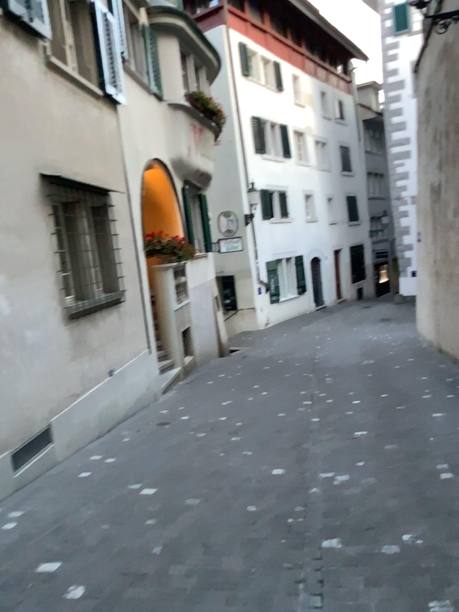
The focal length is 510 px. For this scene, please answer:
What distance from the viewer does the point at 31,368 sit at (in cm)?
454

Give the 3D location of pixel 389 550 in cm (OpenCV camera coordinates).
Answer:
(87, 135, 272)

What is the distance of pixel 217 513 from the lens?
3387 millimetres

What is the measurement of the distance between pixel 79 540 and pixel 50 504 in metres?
0.73

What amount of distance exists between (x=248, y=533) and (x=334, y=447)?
70.6 inches

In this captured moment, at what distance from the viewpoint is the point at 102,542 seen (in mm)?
3055

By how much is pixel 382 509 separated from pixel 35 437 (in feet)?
10.0

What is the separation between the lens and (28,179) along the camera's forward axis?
15.4 ft

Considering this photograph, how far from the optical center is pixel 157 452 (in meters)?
4.89

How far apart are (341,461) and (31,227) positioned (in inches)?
137

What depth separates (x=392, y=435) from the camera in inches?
187

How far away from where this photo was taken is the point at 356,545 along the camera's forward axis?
2816 millimetres

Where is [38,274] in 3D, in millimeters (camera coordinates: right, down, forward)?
(-1803, -231, 4797)

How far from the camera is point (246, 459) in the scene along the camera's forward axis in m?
4.55

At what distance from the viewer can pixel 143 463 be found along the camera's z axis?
14.9 feet

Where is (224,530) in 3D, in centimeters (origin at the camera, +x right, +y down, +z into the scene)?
(-2, 143, 313)
